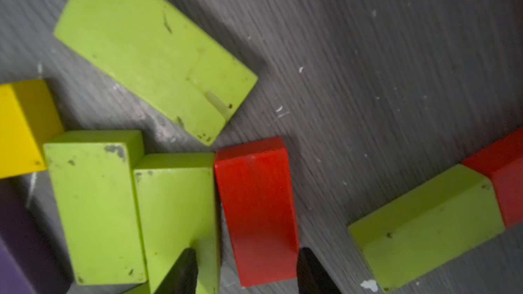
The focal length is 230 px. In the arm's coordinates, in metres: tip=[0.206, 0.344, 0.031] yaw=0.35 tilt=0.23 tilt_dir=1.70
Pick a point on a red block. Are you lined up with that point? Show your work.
Red block: at (252, 172)
Spot straight below the gripper: (251, 251)
Error right in the image ≈ 0.000 m
Error up in the image ≈ 0.035 m
Image right, in the arm's axes = (cos(yaw), sin(yaw)) = (cos(0.35), sin(0.35)) = (0.939, 0.343)
Image up, in the arm's axes = (-sin(yaw), cos(yaw)) = (-0.343, 0.939)
Move = error right × image right + error up × image up = 0.000 × (0.939, 0.343) + 0.035 × (-0.343, 0.939) = (-0.012, 0.033) m
Target = tip + move = (0.206, 0.344) + (-0.012, 0.033) = (0.194, 0.377) m
Distance to move = √((-0.012)² + 0.033²) = 0.035 m
Lined up (within 0.02 m)? 0.035 ≥ 0.02, so no
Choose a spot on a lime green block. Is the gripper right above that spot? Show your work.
Lime green block: at (445, 217)
Spot straight below the gripper: (251, 251)
Error right in the image ≈ 0.082 m
Error up in the image ≈ 0.014 m
Image right, in the arm's axes = (cos(yaw), sin(yaw)) = (cos(0.35), sin(0.35)) = (0.939, 0.343)
Image up, in the arm's axes = (-sin(yaw), cos(yaw)) = (-0.343, 0.939)
Move = error right × image right + error up × image up = 0.082 × (0.939, 0.343) + 0.014 × (-0.343, 0.939) = (0.072, 0.041) m
Target = tip + move = (0.206, 0.344) + (0.072, 0.041) = (0.278, 0.385) m
Distance to move = √(0.072² + 0.041²) = 0.083 m
Lined up (within 0.02 m)? 0.083 ≥ 0.02, so no
